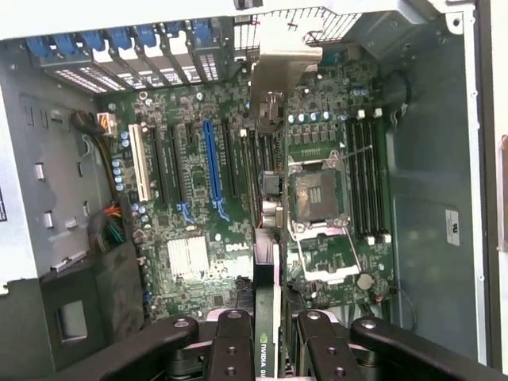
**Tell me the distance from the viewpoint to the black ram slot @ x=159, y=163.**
14.0 in

